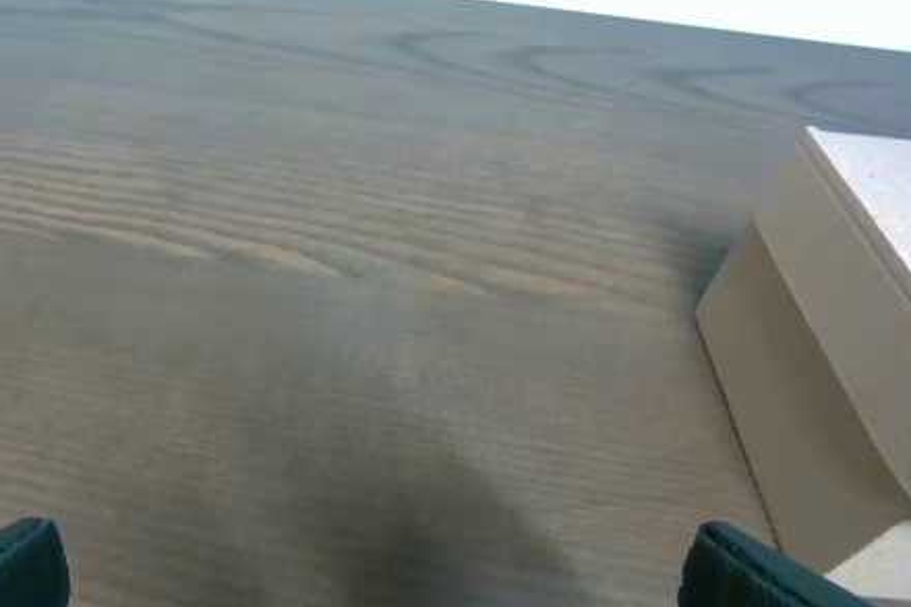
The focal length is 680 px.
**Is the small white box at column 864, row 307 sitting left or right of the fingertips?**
Right.

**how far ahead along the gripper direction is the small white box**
11.5 cm.

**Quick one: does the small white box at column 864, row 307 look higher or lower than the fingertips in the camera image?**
Higher.

